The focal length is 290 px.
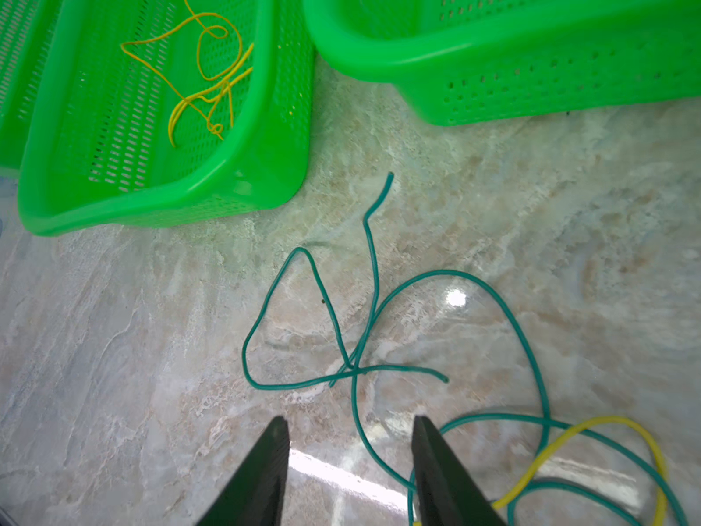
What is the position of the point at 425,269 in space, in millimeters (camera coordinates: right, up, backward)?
(50, -4, -197)

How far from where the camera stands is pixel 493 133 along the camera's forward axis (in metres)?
0.196

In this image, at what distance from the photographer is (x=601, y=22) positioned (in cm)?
9.6

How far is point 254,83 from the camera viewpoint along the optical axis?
155mm

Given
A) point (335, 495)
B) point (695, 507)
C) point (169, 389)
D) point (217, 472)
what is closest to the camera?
point (695, 507)

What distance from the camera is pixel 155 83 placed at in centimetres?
34.5

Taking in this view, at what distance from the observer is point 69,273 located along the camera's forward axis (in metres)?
0.388

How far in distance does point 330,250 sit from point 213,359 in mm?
137

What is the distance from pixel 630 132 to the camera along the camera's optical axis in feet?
0.542

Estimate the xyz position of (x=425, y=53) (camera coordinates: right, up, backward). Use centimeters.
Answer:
(3.0, 7.9, -11.8)

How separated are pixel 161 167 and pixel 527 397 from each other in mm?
395

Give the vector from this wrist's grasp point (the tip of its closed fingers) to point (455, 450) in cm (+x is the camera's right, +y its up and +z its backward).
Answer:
(5.9, -5.1, -7.4)

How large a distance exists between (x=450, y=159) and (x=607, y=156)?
8.8cm

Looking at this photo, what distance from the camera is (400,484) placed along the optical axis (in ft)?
0.583

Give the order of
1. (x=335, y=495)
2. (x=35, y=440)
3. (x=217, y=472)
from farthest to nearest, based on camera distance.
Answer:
(x=35, y=440) > (x=217, y=472) > (x=335, y=495)

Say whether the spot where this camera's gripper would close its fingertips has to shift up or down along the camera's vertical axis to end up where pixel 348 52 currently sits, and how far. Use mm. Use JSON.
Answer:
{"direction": "up", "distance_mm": 142}

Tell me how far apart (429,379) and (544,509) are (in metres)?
0.078

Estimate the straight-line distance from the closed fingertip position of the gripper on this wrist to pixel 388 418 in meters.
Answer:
0.104

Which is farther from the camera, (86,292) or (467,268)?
(86,292)

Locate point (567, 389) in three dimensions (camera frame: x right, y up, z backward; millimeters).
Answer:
(115, -62, -154)

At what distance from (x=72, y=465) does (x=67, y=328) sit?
145mm

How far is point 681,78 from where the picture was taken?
13.5cm

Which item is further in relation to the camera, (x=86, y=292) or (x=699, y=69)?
(x=86, y=292)

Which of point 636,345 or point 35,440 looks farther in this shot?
point 35,440

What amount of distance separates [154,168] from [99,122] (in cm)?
5.7

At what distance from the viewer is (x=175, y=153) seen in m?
0.332

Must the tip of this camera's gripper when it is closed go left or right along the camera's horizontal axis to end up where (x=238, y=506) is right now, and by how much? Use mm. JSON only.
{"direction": "left", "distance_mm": 25}
